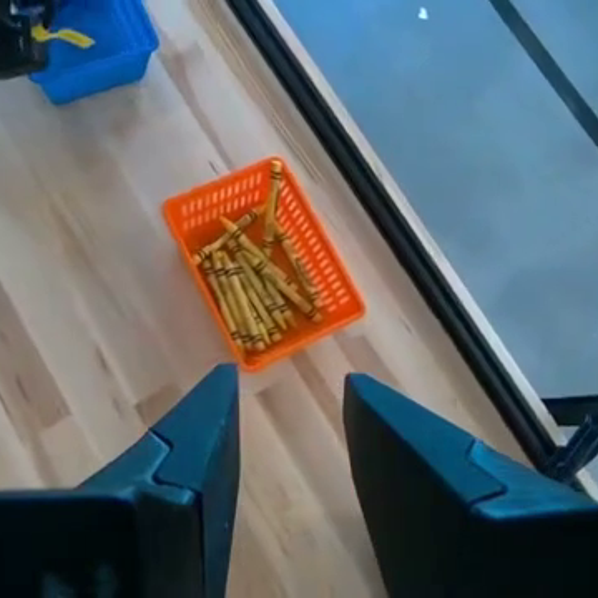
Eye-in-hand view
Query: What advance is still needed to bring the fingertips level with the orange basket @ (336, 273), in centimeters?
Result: 33.0 centimeters
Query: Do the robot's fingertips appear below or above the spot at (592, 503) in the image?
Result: above
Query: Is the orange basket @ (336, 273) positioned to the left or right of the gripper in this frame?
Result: right
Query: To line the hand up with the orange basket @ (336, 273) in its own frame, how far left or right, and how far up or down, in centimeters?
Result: 5.9 centimeters to the right, 8.0 centimeters down
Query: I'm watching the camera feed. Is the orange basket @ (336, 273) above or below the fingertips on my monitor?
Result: above
